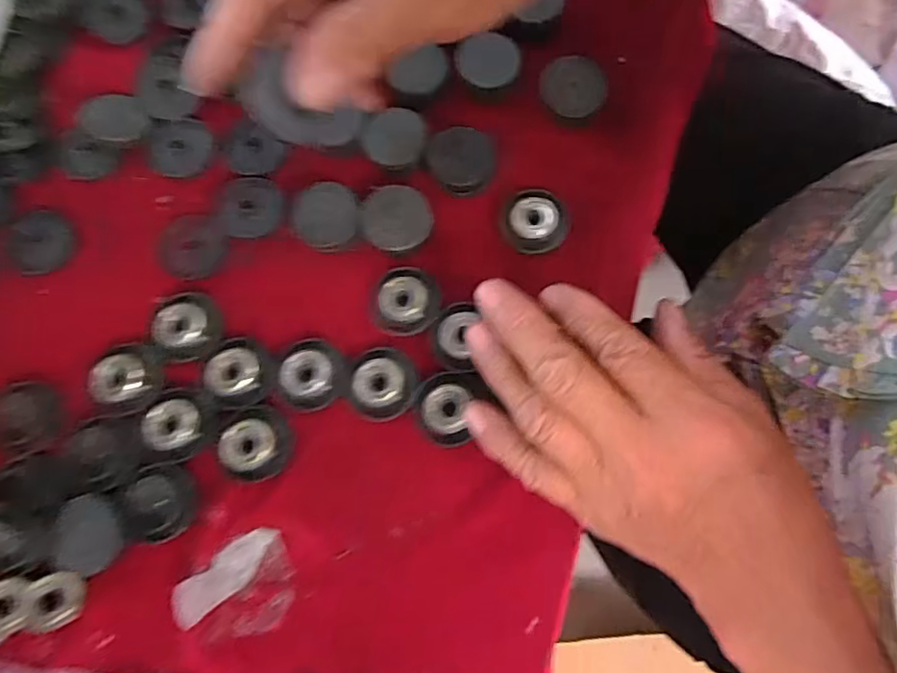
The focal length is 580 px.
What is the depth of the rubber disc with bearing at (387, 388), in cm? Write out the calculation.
Edges: (383, 348), (383, 420)
Physical size: about 3.3 cm
Apparent size = 420 - 348 = 72 px
Distance from the camera = focal length * physical size / apparent size = 580 * 3.3 / 72 = 26.6 cm
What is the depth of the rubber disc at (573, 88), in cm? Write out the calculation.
Edges: (538, 88), (608, 88)
Physical size: about 3.6 cm
Apparent size = 608 - 538 = 70 px
Distance from the camera = focal length * physical size / apparent size = 580 * 3.6 / 70 = 29.8 cm
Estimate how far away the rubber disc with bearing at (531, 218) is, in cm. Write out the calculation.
Edges: (502, 222), (567, 222)
Physical size: about 3.3 cm
Apparent size = 567 - 502 = 65 px
Distance from the camera = focal length * physical size / apparent size = 580 * 3.3 / 65 = 29.4 cm
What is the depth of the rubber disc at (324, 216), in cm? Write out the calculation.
Edges: (326, 181), (326, 251)
Physical size: about 3.5 cm
Apparent size = 251 - 181 = 70 px
Distance from the camera = focal length * physical size / apparent size = 580 * 3.5 / 70 = 29.0 cm
